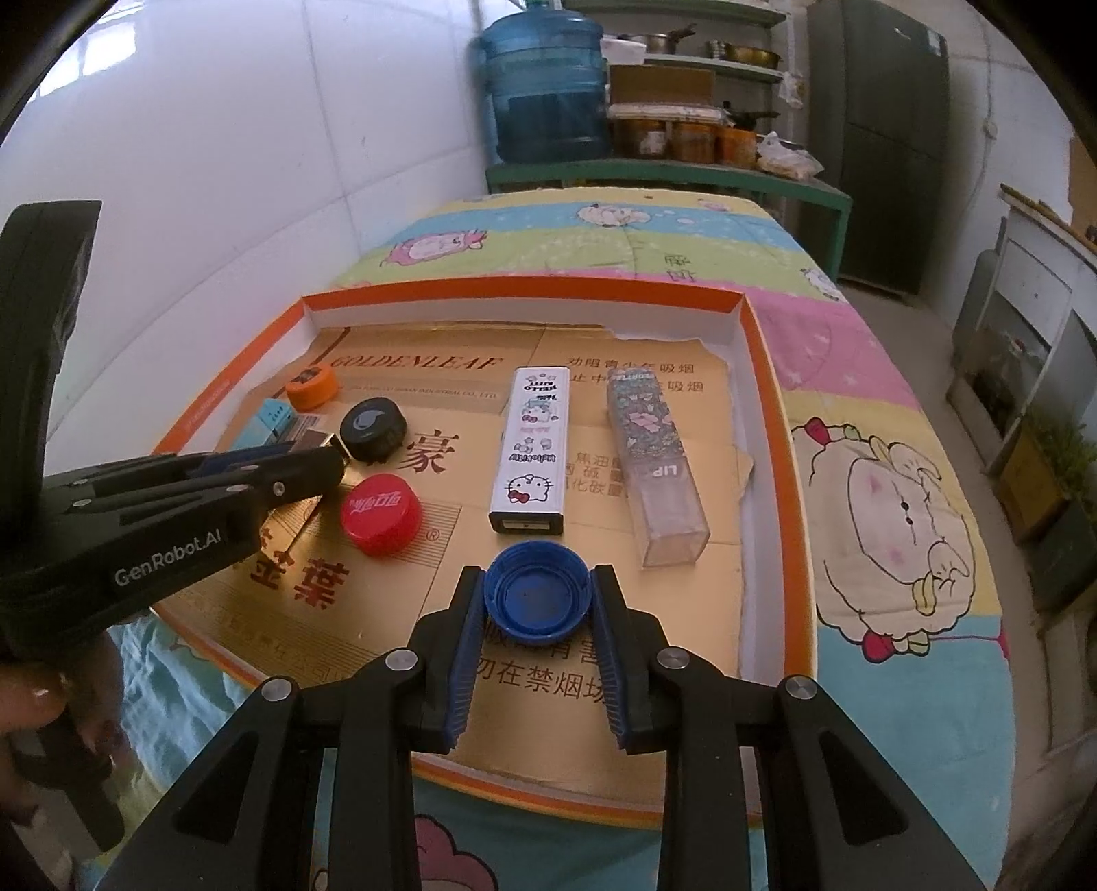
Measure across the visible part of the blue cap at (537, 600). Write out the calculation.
True size ~ 3.0 cm
Endpoints: (537, 540), (537, 645)
Size in the image = 645 - 540 = 105 px
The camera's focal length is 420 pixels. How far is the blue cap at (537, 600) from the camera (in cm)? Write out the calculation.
Distance from the camera = focal length * true size / size in the image = 420 * 3.0 / 105 = 12.0 cm
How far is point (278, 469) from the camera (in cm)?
12.8
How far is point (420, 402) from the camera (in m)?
0.197
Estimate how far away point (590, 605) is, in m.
0.112
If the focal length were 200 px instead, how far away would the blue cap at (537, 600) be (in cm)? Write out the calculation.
Distance from the camera = focal length * true size / size in the image = 200 * 3.0 / 105 = 5.7 cm
